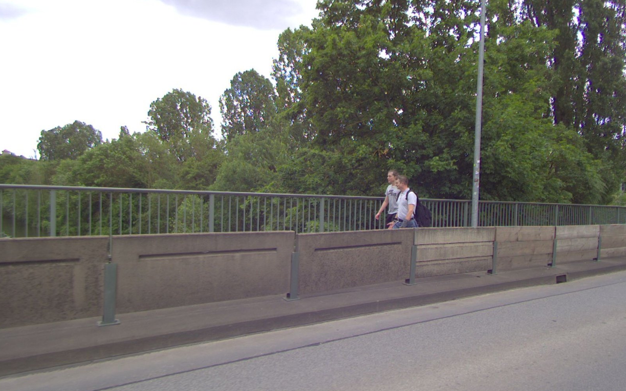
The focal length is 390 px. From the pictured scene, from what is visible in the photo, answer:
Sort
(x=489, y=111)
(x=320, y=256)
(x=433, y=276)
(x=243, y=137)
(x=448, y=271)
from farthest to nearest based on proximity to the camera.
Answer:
(x=243, y=137), (x=489, y=111), (x=448, y=271), (x=433, y=276), (x=320, y=256)

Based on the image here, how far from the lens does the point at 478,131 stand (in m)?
11.4

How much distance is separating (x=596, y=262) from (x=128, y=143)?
219ft

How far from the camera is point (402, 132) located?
1226 cm

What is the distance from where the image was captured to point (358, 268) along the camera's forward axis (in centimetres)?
549

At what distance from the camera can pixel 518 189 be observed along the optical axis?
13662mm

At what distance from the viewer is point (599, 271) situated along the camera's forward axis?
8.61 m

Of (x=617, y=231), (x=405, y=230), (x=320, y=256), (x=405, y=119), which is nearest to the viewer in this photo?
(x=320, y=256)

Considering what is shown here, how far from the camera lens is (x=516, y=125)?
13285 millimetres

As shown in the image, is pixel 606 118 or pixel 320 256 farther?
pixel 606 118

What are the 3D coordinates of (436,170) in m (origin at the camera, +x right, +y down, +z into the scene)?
(3.61, -0.71, 11.64)

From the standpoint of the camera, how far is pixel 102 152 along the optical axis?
2429 inches

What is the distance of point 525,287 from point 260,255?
15.8 ft

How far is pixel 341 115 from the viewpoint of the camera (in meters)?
13.8

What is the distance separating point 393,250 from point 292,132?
36.8 meters

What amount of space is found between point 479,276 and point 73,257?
238 inches

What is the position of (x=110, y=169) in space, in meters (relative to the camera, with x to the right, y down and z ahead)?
(-35.15, -4.31, 65.24)

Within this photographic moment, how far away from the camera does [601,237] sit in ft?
32.2

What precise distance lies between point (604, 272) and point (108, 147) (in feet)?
237

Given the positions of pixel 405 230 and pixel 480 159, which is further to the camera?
pixel 480 159

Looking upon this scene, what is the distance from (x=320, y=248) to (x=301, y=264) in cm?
36

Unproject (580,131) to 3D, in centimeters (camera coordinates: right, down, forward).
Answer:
(1549, -359, 2351)

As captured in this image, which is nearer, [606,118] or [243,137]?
[606,118]
